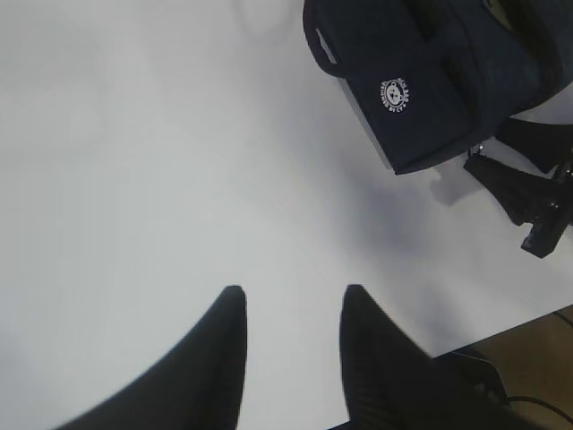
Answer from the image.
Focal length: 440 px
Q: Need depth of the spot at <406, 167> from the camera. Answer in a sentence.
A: I'd estimate 46.1 centimetres.
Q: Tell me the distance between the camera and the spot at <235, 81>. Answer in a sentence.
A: The depth is 48.5 centimetres.
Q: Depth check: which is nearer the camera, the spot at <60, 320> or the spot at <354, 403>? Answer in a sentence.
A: The spot at <354, 403> is nearer.
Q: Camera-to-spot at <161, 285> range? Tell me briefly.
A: About 44.3 centimetres from the camera.
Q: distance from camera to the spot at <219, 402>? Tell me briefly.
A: 8.3 centimetres from the camera.
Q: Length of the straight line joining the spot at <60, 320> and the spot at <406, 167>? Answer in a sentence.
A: I'd say 37.6 centimetres.
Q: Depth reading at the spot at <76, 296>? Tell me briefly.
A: 43.3 centimetres.
